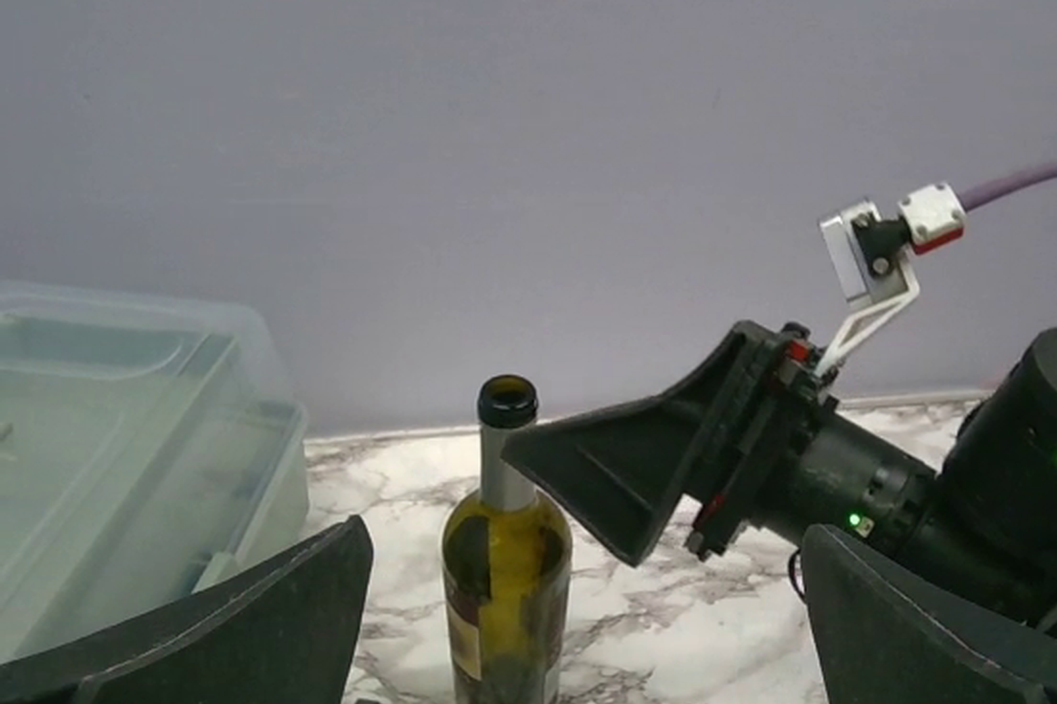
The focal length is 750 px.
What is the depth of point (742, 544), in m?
0.684
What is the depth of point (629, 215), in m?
0.653
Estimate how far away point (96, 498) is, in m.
0.388
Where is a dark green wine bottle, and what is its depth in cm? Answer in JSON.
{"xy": [508, 532], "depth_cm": 39.8}
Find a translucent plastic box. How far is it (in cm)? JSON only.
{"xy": [156, 423], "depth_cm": 43.4}
